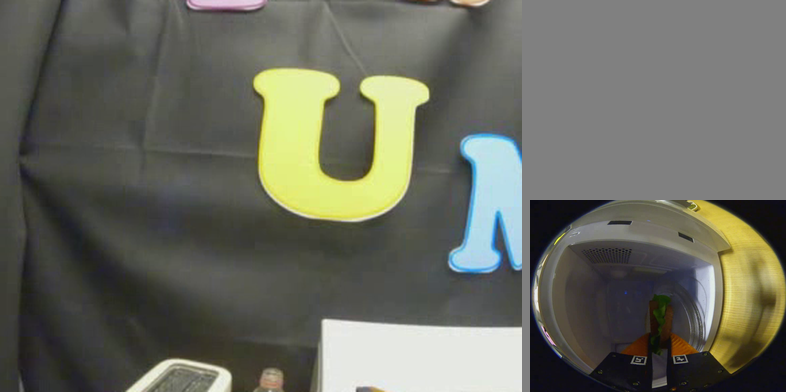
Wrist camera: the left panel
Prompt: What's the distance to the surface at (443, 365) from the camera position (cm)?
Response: Roughly 52.6 cm from the viewpoint.

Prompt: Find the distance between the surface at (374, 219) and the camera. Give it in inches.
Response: Maybe 33.2 in.

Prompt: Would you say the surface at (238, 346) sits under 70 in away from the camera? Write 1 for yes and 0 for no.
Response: 1

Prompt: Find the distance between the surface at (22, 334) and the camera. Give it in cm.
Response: The surface at (22, 334) sits about 85.2 cm away.

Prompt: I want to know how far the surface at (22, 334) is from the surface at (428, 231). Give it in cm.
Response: 94.8 cm or so.

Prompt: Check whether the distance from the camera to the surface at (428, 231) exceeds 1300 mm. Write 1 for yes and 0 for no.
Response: 0

